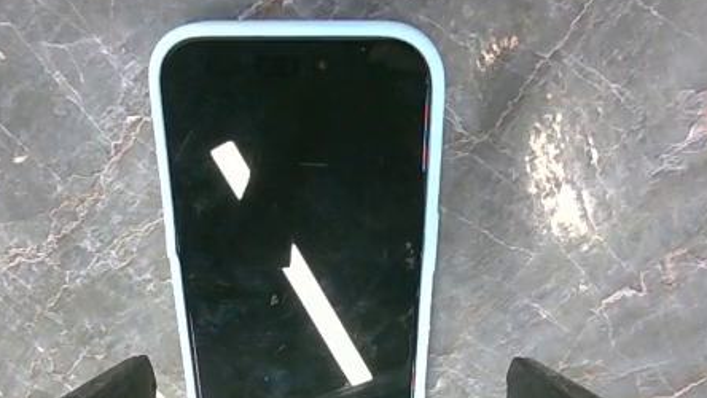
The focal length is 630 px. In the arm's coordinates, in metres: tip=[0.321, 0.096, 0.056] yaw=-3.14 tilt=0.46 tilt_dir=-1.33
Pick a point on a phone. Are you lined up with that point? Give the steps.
Phone: pixel (300, 128)
Going straight down, the gripper lands at: (344, 307)
Error right in the image ≈ -0.011 m
Error up in the image ≈ 0.051 m
Image right, in the arm's axes = (cos(yaw), sin(yaw)) = (cos(-3.14), sin(-3.14)) = (-1.000, -0.002)
Image up, in the arm's axes = (-sin(yaw), cos(yaw)) = (0.002, -1.000)
Move = error right × image right + error up × image up = -0.011 × (-1.000, -0.002) + 0.051 × (0.002, -1.000) = (0.011, -0.051) m
New position = tip + move = (0.321, 0.096) + (0.011, -0.051) = (0.332, 0.045) m
Length of the move = √(0.011² + (-0.051)²) = 0.052 m
Lined up (within 0.02 m)? 0.052 ≥ 0.02, so no
